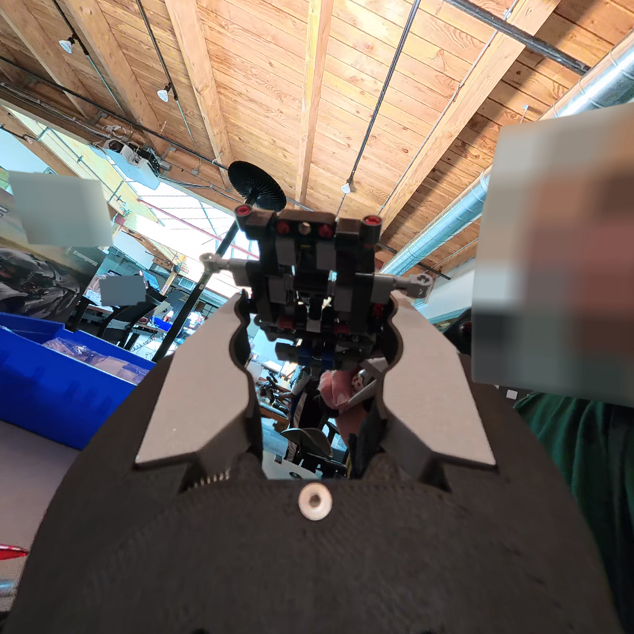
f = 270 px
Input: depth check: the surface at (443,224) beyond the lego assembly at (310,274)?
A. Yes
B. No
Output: A.
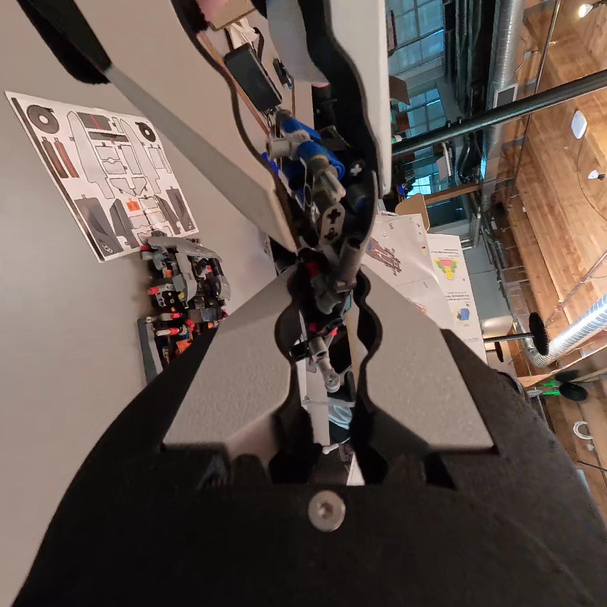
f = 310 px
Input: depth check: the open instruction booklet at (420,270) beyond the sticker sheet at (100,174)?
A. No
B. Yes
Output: B.
